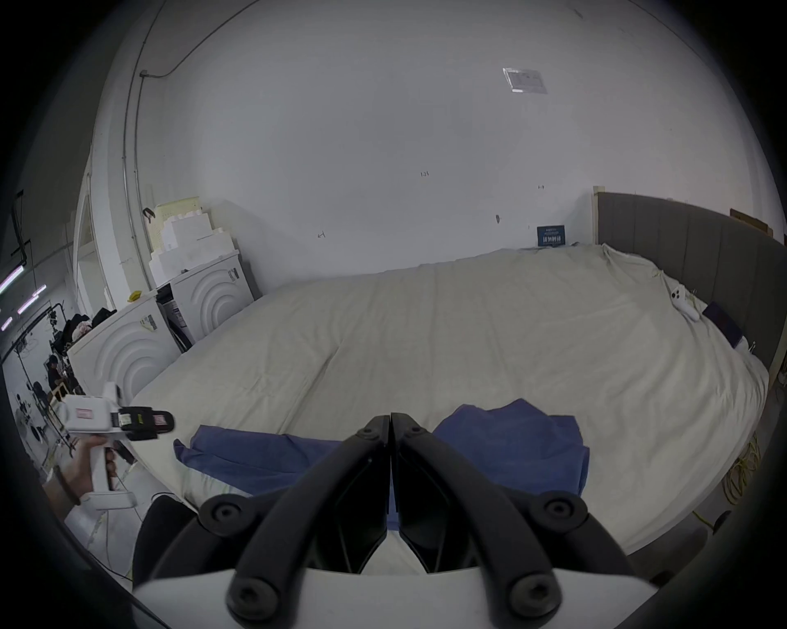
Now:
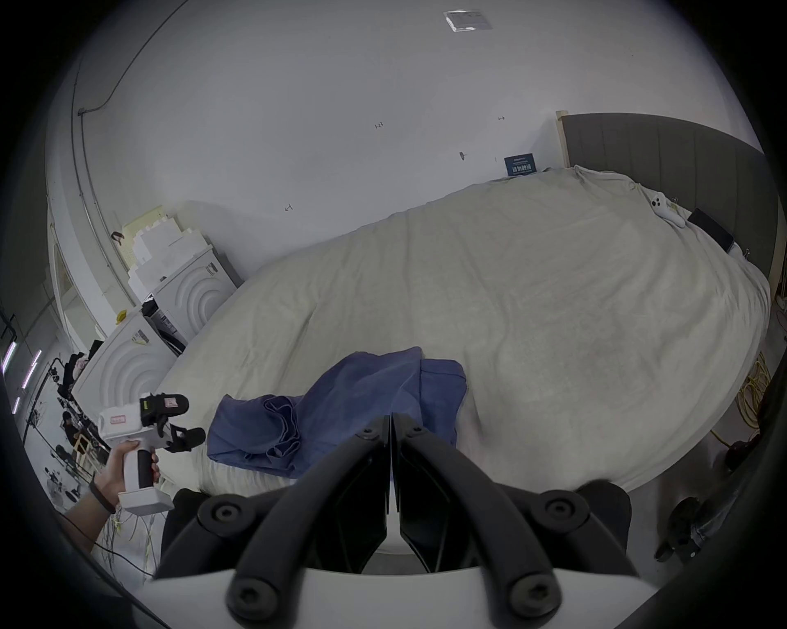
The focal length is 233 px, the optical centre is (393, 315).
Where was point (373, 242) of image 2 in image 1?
[400, 293]
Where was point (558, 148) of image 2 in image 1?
[590, 224]
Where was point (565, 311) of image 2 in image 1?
[575, 405]
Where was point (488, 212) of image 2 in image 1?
[516, 285]
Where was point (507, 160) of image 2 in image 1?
[539, 229]
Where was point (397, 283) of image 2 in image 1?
[421, 346]
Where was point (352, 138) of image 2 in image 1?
[397, 181]
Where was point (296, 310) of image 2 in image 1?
[316, 347]
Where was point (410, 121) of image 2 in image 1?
[455, 175]
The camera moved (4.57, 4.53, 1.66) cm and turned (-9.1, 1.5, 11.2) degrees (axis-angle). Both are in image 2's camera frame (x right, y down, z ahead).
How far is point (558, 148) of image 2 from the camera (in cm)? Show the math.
Same point in image 1: (590, 224)
Lens distortion: too large to triangulate
Depth by eye ≈ 85.1 cm
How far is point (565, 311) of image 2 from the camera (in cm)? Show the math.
Same point in image 1: (575, 405)
Lens distortion: too large to triangulate
Depth by eye ≈ 28.4 cm
